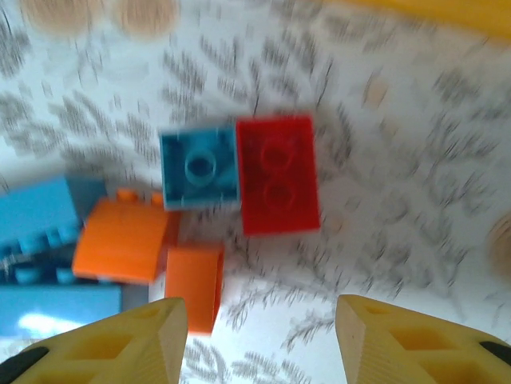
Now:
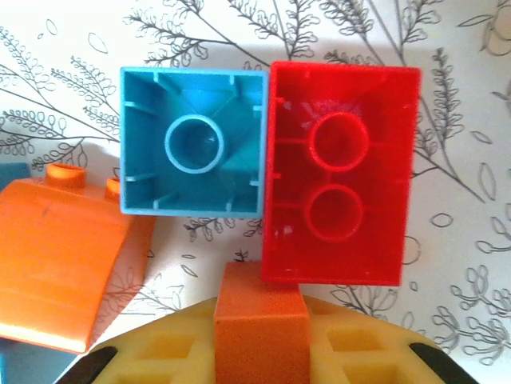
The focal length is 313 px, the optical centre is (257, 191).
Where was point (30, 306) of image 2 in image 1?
[117, 249]
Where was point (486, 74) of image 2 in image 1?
[368, 117]
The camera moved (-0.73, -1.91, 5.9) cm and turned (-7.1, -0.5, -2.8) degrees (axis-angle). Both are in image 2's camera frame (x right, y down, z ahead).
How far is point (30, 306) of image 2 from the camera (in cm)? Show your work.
Match in image 1: (117, 249)
Lens distortion: small
With the camera's turn undone = (117, 249) rotated by (7.1, 0.5, 2.8) degrees = (120, 203)
Shift in y = 203 - 306 = -103 px
Pixels from centre = 203 - 191 = 12 px
Depth = (focal length * move down - pixels from centre * move ahead) / shift = (313 * (-1.91) - 12 * 5.9) / (-103) = (-597.83 - 70.8) / (-103) = -668.63 / (-103) = 6.5 cm
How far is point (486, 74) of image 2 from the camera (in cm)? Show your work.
Match in image 1: (368, 117)
Lens distortion: small
With the camera's turn undone = (368, 117) rotated by (7.1, 0.5, 2.8) degrees = (380, 80)
Shift in x = 380 - 486 = -106 px
Pixels from centre = 380 - 257 = 123 px
Depth = (focal length * move right - pixels from centre * move ahead) / shift = (313 * (-0.73) - 123 * 5.9) / (-106) = (-228.49 - 725.7) / (-106) = -954.19 / (-106) = 9.0 cm
